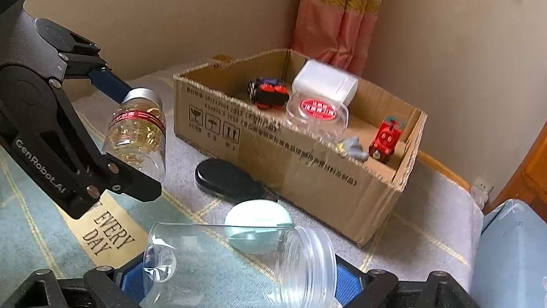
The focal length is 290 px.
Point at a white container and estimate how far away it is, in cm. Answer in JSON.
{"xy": [316, 79], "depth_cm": 39.0}
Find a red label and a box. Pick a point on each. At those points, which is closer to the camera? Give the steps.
Red label: at (316, 108), depth: about 31.2 cm
Box: at (350, 194), depth: about 22.6 cm
Comparison: 22.6 < 31.2
Closer: box
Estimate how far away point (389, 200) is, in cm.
20.4
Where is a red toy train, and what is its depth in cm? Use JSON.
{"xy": [381, 148], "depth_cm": 31.4}
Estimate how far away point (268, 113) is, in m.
0.37
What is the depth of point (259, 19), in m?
0.68
